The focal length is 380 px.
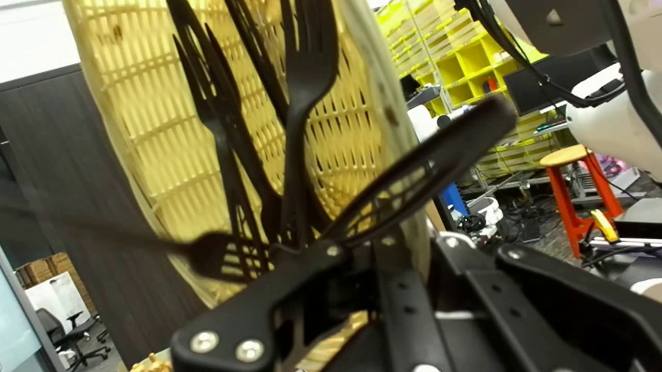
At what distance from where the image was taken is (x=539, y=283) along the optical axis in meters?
0.11

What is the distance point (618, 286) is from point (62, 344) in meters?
5.32

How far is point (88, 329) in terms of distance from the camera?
14.349ft

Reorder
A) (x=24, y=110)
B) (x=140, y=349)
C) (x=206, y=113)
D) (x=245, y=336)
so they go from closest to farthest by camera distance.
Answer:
(x=245, y=336) → (x=206, y=113) → (x=24, y=110) → (x=140, y=349)

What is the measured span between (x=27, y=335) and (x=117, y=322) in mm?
2968

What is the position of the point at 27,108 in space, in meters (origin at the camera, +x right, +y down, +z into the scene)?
(-0.832, -0.212, 1.041)

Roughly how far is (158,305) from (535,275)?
1.28 m

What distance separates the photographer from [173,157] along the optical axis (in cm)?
21.2

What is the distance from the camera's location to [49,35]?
3.21 metres

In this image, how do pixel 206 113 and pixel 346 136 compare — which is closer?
pixel 346 136

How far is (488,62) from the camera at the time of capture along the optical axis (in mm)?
3851

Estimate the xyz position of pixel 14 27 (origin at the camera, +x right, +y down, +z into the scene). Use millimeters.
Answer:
(-2559, -1282, 3068)

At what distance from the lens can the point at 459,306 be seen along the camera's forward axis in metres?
0.11

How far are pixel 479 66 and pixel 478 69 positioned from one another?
0.03 m

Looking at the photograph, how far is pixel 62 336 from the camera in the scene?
13.635 ft

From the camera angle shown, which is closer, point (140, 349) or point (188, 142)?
point (188, 142)

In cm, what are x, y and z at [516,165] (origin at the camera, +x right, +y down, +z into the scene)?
(188.7, -20.9, 387.2)

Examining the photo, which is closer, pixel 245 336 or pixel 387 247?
pixel 245 336

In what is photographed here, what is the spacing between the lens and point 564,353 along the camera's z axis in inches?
2.86

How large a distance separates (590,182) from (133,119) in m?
3.61

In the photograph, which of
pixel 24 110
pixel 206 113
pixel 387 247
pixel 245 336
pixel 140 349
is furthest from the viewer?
pixel 140 349

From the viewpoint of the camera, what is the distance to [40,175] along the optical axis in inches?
41.50

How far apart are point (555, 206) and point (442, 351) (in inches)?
153.07
